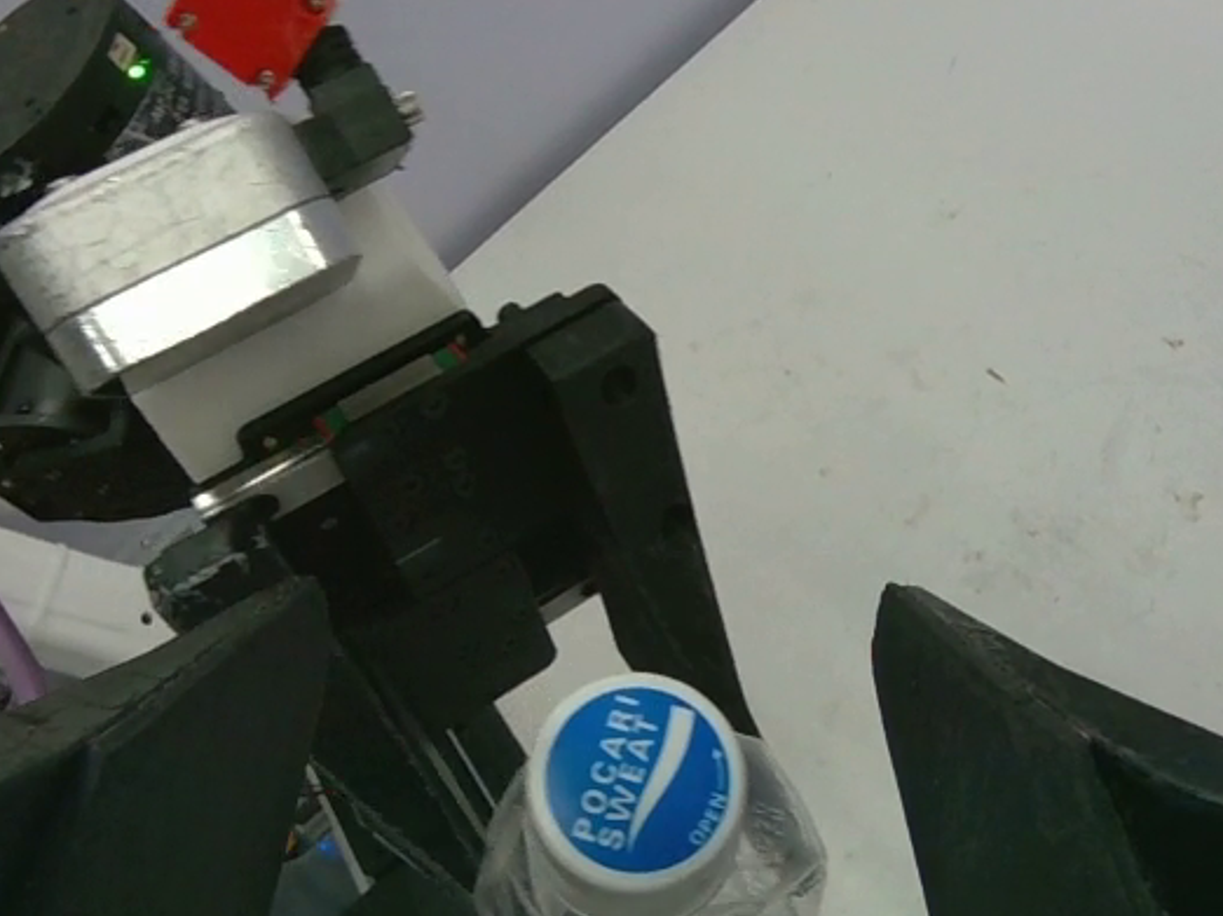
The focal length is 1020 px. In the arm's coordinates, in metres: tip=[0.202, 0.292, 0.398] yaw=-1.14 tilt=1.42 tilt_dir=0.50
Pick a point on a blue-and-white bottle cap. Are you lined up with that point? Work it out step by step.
Blue-and-white bottle cap: at (636, 767)
Spot straight below the gripper: (744, 727)
Gap right in the image: about 0.006 m, ignoring height (the point only appears left of the landing spot because of the viewpoint)
Gap up in the image: about -0.026 m
Image right, in the arm's axes = (cos(yaw), sin(yaw)) = (cos(-1.14), sin(-1.14)) = (0.418, -0.909)
Image up, in the arm's axes = (-sin(yaw), cos(yaw)) = (0.909, 0.418)
Move = gap right * image right + gap up * image up = 0.006 * (0.418, -0.909) + (-0.026) * (0.909, 0.418) = (-0.021, -0.016) m
Target = tip + move = (0.202, 0.292) + (-0.021, -0.016) = (0.181, 0.276) m
Distance to move = sqrt((-0.021)^2 + (-0.016)^2) = 0.026 m
Lined up (within 0.02 m)? 0.026 >= 0.02, so no
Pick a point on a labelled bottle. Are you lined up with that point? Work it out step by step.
Labelled bottle: at (650, 886)
Spot straight below the gripper: (744, 727)
Gap right in the image: about 0.006 m, ignoring height (the point only appears left of the landing spot because of the viewpoint)
Gap up in the image: about -0.040 m
Image right, in the arm's axes = (cos(yaw), sin(yaw)) = (cos(-1.14), sin(-1.14)) = (0.418, -0.909)
Image up, in the arm's axes = (-sin(yaw), cos(yaw)) = (0.909, 0.418)
Move = gap right * image right + gap up * image up = 0.006 * (0.418, -0.909) + (-0.040) * (0.909, 0.418) = (-0.034, -0.022) m
Target = tip + move = (0.202, 0.292) + (-0.034, -0.022) = (0.168, 0.270) m
Distance to move = sqrt((-0.034)^2 + (-0.022)^2) = 0.040 m
Lined up (within 0.02 m)? 0.040 >= 0.02, so no
